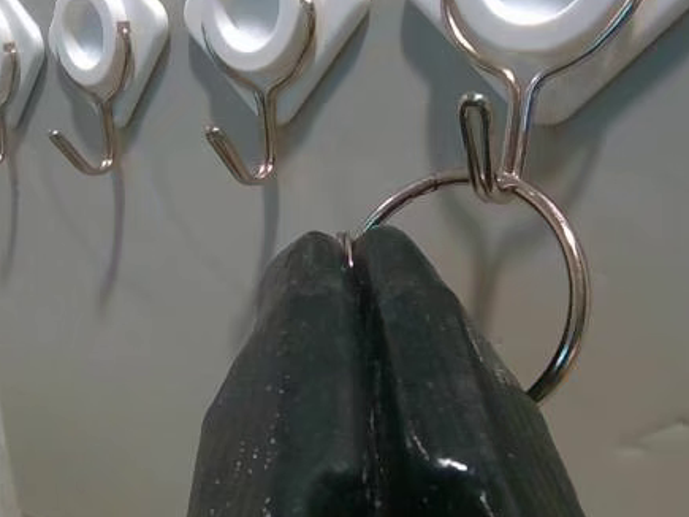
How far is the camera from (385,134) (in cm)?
13.3

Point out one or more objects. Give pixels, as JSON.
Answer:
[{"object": "key ring", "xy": [556, 279]}]

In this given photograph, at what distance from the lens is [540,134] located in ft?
0.376

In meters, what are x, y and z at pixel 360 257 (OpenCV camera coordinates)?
(0.002, 0.000, 0.096)

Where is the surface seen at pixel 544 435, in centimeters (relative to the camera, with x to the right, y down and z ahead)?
(2.0, 1.8, 6.7)

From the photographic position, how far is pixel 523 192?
4.53 inches

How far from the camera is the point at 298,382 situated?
0.063 m

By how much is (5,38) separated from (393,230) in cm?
15.7

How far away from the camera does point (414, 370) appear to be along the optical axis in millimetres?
66

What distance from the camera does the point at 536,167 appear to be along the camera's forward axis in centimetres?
11.7

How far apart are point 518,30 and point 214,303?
10.9cm

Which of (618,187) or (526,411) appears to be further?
(618,187)

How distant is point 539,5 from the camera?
0.104m

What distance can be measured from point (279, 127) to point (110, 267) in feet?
0.281

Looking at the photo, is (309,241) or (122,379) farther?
(122,379)

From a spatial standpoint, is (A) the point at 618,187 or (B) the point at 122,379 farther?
(B) the point at 122,379

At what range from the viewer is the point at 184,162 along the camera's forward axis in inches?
6.64

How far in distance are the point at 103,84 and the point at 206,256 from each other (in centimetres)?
5.5
